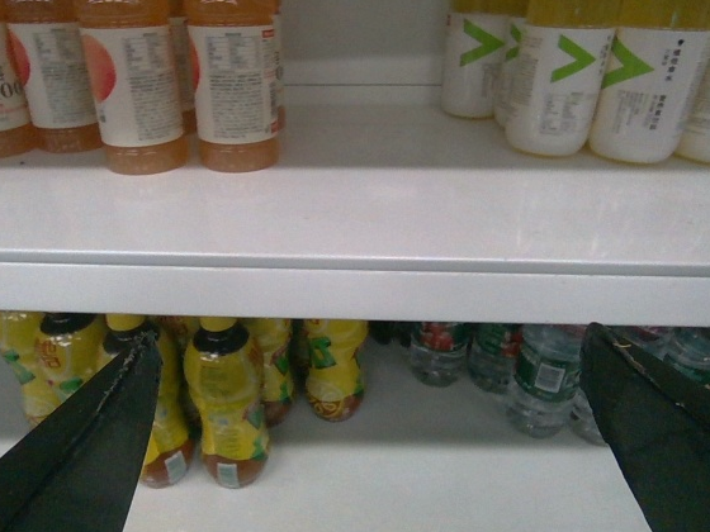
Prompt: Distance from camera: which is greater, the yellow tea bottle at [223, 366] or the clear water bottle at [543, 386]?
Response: The clear water bottle.

